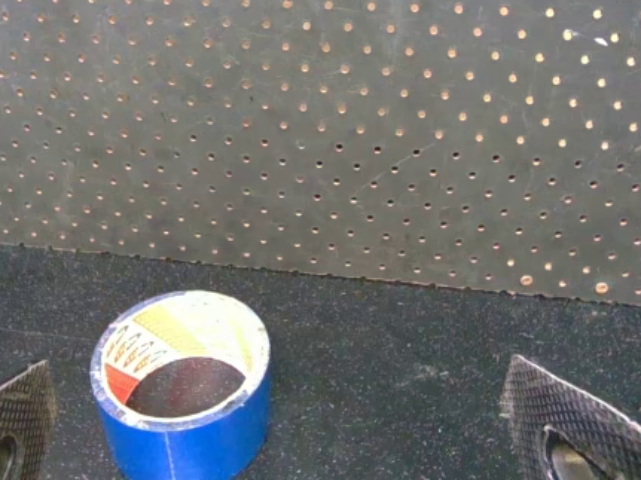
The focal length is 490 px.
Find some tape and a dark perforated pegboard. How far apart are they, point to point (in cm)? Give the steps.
Tape: pixel (182, 351), depth ≈ 29.5 cm
Dark perforated pegboard: pixel (455, 116), depth ≈ 31.2 cm
Gap across the image ≈ 22.6 cm
Depth gap = 31.2 - 29.5 = 1.7 cm
Total distance = √(gap across the image² + depth gap²) = √(22.6² + 1.7²) = 22.7 cm
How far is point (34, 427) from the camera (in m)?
0.089
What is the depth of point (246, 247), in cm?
37.6
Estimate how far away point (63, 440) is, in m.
0.254
